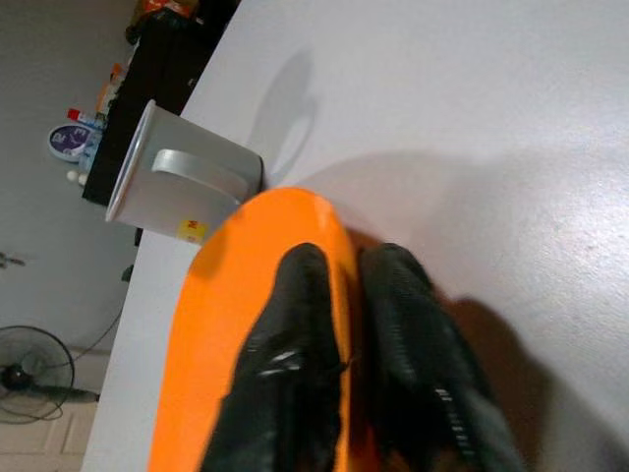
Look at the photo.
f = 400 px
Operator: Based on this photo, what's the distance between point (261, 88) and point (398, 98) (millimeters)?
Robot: 204 mm
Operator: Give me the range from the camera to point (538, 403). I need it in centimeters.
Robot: 8.4 cm
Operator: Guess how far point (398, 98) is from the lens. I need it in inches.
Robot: 6.6 in
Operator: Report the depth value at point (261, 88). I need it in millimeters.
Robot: 344 mm
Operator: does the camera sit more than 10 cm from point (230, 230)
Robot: Yes
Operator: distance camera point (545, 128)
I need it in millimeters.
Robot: 104 mm
